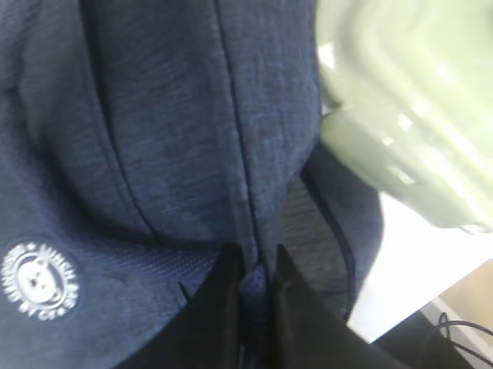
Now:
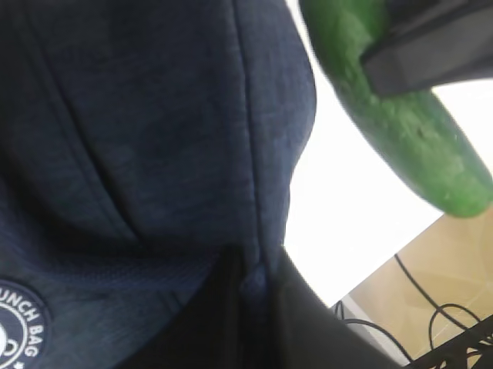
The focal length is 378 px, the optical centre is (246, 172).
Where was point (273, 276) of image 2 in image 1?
on the gripper
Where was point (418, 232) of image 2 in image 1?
out of view
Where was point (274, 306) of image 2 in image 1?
on the gripper
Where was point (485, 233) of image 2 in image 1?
out of view
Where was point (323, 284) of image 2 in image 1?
[426, 270]
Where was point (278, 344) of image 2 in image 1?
on the gripper
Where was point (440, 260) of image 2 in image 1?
out of view
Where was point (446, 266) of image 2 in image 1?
out of view
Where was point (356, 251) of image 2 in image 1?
[459, 241]
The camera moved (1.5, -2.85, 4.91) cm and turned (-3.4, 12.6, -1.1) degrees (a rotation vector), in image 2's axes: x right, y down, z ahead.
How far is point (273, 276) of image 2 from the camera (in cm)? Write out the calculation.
In image 1: it moves with the camera, so can't triangulate
Depth by eye ≈ 9.5 cm
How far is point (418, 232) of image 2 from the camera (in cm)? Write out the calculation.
In image 1: out of view, so can't triangulate
Depth by eye ≈ 38.9 cm
